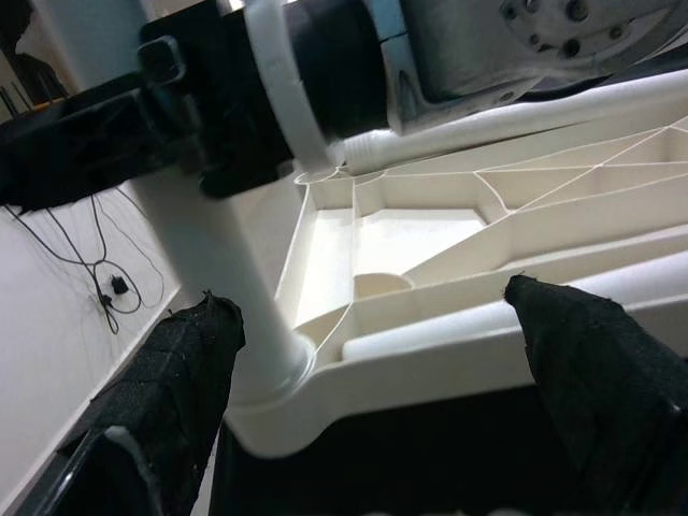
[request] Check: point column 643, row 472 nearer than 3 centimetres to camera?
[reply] No.
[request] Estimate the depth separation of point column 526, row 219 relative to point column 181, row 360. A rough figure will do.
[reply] 24 centimetres.
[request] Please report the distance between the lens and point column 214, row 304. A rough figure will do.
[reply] 9 centimetres.
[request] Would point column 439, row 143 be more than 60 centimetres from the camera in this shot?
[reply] No.
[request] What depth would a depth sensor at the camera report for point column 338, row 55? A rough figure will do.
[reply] 13 centimetres.
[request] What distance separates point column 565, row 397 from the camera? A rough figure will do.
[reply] 8 centimetres.
